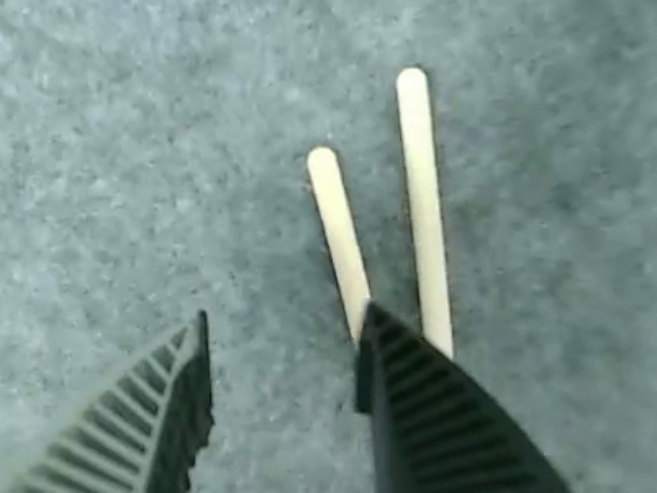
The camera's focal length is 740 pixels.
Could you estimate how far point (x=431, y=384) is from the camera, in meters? 0.109 meters, roughly.
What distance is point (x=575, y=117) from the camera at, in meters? I'd estimate 0.153 meters.
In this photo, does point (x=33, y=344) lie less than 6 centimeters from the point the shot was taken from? no
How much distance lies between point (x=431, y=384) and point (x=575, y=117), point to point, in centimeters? I'd say 7.3 centimeters.
